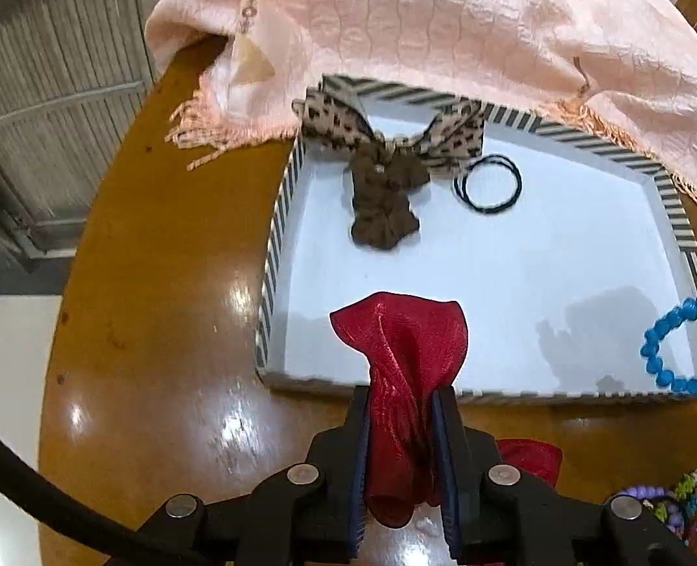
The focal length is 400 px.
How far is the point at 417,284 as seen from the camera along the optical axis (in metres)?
0.242

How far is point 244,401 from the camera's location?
20.7cm

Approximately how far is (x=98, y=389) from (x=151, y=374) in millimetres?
39

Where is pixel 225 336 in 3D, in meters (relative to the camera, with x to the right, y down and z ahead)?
(-0.072, 0.030, 0.223)

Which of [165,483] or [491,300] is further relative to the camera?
[491,300]

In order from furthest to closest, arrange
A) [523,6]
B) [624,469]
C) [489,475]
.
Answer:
1. [523,6]
2. [624,469]
3. [489,475]

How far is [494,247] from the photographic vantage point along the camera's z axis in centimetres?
26.0

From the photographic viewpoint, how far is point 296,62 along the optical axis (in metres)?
0.309

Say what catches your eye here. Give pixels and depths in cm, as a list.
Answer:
- striped tray (276,224): 21.5 cm
- glossy round wooden table (159,354): 21.5 cm

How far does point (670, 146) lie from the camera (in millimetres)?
335

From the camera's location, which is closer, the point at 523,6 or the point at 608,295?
the point at 608,295

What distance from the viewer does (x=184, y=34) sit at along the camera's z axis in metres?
0.345

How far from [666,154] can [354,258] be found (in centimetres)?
39.9

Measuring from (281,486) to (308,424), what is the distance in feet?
0.436

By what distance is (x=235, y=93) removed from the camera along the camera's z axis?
0.904ft

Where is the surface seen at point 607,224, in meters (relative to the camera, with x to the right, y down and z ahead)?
(0.216, -0.052, 0.283)

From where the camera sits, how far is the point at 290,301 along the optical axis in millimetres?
230

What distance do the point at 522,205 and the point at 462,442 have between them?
0.794 feet
